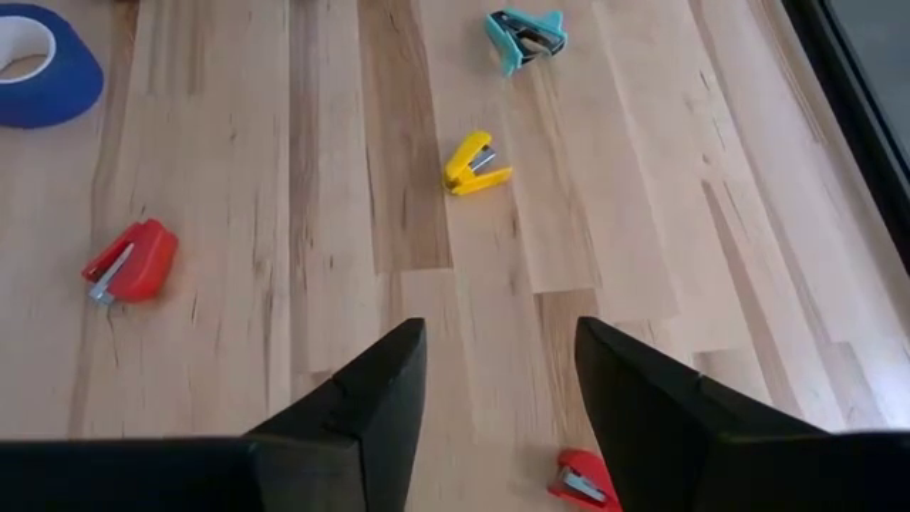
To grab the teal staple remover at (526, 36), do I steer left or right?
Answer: right
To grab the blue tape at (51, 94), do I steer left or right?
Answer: left
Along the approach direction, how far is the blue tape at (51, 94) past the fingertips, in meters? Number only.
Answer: 0.155
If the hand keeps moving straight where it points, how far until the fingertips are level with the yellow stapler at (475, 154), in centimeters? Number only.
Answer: 18.2
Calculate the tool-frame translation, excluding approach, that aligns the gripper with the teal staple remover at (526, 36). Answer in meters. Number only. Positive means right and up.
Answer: (0.032, 0.087)
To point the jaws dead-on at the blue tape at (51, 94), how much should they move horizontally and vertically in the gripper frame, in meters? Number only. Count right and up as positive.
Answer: (-0.225, 0.052)
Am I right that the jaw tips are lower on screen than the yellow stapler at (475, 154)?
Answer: yes
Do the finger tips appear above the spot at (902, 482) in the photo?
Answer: yes
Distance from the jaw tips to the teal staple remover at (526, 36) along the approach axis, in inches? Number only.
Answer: 10.0
